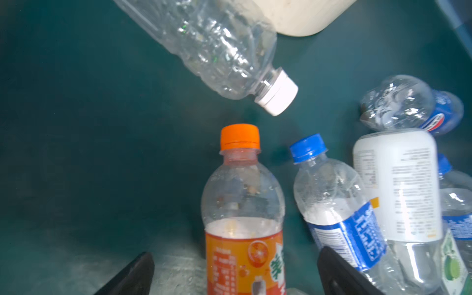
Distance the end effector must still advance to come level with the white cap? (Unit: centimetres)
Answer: 7.6 cm
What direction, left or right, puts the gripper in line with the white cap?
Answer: right
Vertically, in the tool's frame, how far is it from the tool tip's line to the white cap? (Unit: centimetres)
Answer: up by 7.0 cm
